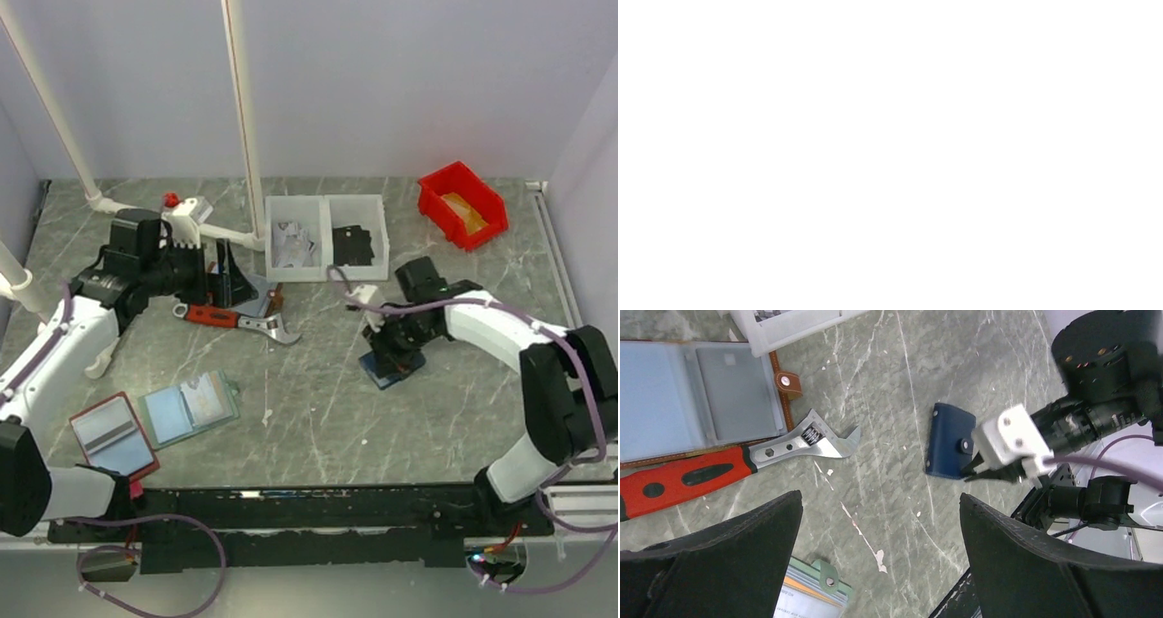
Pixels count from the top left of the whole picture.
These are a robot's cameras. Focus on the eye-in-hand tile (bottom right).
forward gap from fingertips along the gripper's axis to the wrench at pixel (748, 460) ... 90 mm.
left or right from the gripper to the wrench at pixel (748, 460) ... Left.
